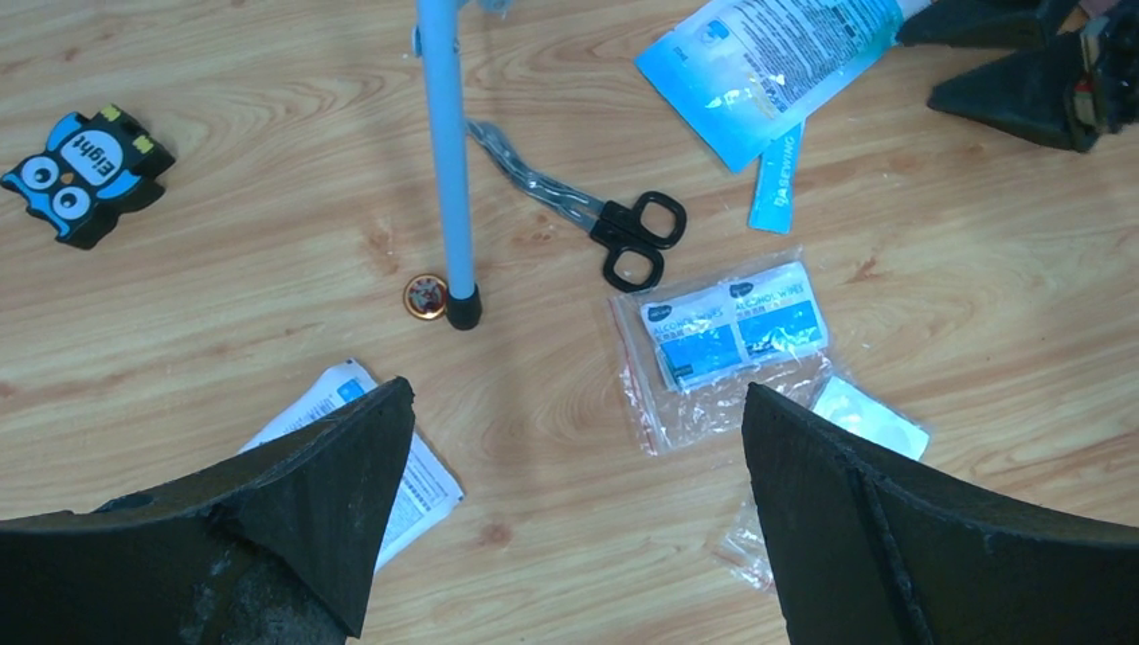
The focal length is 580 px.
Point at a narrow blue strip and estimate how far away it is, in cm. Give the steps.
Pixel: (778, 178)
Edges: (768, 230), (786, 132)
Span in pixels = sqrt((786 - 768)**2 + (230 - 132)**2) = 100 px
Real span ~ 6.2 cm
Distance from the camera = focal length * real span / span in pixels = 580 * 6.2 / 100 = 36.0 cm
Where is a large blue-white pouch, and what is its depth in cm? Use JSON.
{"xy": [764, 62], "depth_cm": 34.6}
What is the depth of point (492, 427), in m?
0.320
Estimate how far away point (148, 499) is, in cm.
7.6
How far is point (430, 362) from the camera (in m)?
0.322
